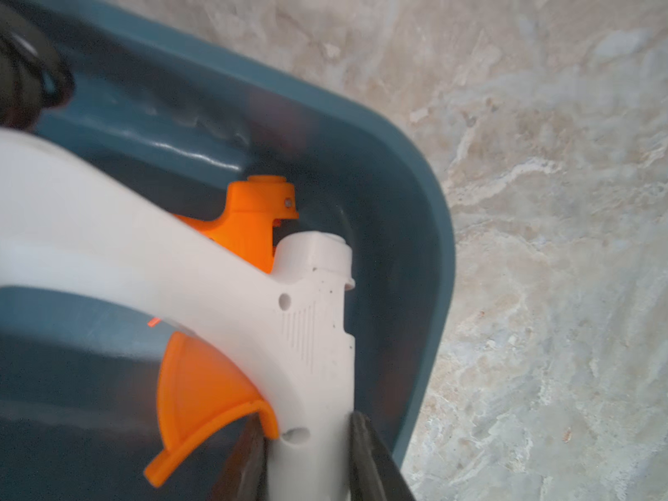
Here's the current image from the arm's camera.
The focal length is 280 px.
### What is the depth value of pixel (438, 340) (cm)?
10

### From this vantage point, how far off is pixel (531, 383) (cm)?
20

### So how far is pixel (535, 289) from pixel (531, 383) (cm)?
6

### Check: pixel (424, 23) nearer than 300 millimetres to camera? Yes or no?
Yes

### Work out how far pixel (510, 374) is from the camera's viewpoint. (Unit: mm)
198

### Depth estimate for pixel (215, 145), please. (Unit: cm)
13

